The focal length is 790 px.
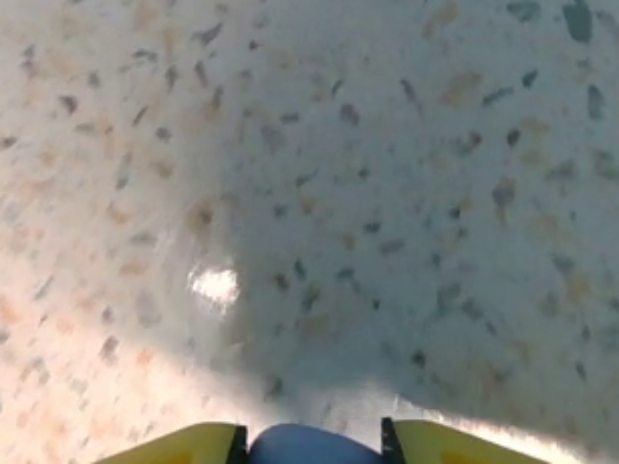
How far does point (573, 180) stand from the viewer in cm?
9.1

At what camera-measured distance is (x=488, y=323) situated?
0.324 ft

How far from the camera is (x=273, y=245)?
0.334 feet

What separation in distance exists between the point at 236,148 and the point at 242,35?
14 millimetres

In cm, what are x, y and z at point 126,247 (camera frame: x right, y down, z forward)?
(-2.5, 0.2, 10.6)

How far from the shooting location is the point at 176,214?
0.339ft

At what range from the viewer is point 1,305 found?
0.374 feet

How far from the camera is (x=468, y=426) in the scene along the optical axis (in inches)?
4.10

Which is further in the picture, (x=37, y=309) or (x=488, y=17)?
(x=37, y=309)

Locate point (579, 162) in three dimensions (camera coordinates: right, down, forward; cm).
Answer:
(3.1, -0.8, 9.0)

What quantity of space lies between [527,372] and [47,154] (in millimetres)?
68

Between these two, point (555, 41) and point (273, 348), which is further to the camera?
point (273, 348)

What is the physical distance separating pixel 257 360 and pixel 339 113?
3.6cm

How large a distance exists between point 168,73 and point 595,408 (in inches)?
2.65

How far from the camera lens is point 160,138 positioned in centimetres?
10.0

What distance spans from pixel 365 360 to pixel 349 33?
4.2cm

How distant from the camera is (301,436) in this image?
0.091m

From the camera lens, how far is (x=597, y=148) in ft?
0.292

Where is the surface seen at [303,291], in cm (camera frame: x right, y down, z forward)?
(-0.1, 0.7, 10.3)
